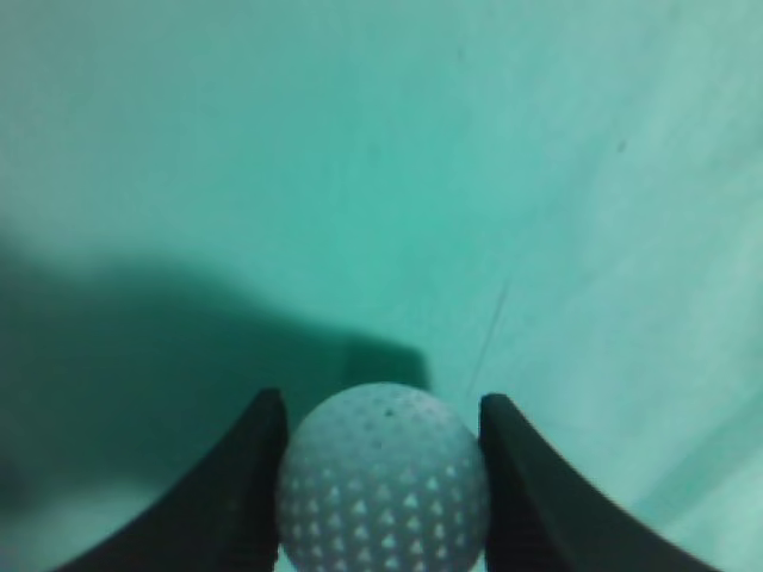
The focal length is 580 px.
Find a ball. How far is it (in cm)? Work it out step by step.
Position in the image: (383, 491)
Opposite edges: (279, 477), (487, 477)
Span in the image = 487 - 279 = 208 px
Actual span ≈ 3.6 cm
Distance from the camera = focal length × actual span / span in the image = 580 × 3.6 / 208 = 10.0 cm
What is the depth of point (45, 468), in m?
0.16
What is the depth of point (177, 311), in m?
0.15
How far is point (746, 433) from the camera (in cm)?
14.6
